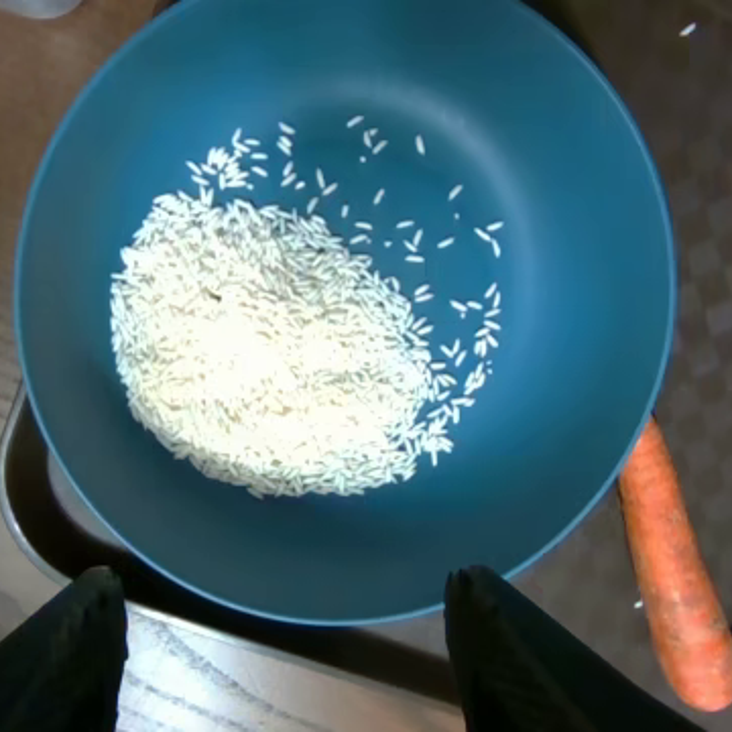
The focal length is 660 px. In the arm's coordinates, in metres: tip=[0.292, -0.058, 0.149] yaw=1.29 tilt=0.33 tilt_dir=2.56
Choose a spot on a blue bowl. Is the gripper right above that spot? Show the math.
Blue bowl: pixel (460, 72)
Spot straight below the gripper: (243, 403)
Error right in the picture ≈ 0.070 m
Error up in the picture ≈ 0.114 m
Picture right, in the arm's axes = (cos(yaw), sin(yaw)) = (cos(1.29), sin(1.29)) = (0.277, 0.961)
Picture up, in the arm's axes = (-sin(yaw), cos(yaw)) = (-0.961, 0.277)
Move = error right × picture right + error up × picture up = 0.070 × (0.277, 0.961) + 0.114 × (-0.961, 0.277) = (-0.090, 0.099) m
Goal = tip + move = (0.292, -0.058) + (-0.090, 0.099) = (0.202, 0.041) m
Length of the move = √((-0.090)² + 0.099²) = 0.134 m
Lined up (within 0.02 m)? 0.134 ≥ 0.02, so no
